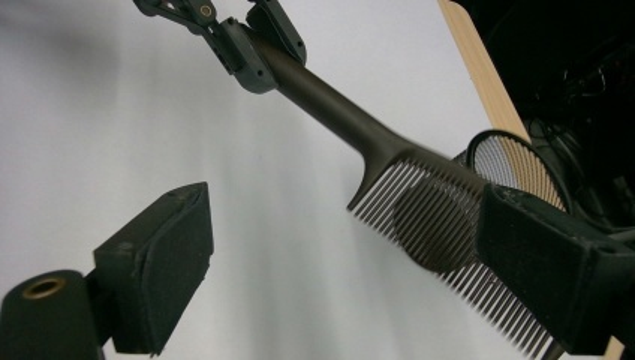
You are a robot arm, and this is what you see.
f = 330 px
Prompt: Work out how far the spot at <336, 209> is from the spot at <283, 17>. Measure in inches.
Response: Just about 6.2 in.

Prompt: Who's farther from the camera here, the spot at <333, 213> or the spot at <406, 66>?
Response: The spot at <406, 66>, by depth.

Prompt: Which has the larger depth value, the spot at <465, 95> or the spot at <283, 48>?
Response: The more distant is the spot at <465, 95>.

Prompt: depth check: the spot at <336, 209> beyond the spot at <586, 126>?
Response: nope

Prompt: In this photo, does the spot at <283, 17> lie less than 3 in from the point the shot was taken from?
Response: nope

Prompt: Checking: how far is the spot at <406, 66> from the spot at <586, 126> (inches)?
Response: ~62.8 in

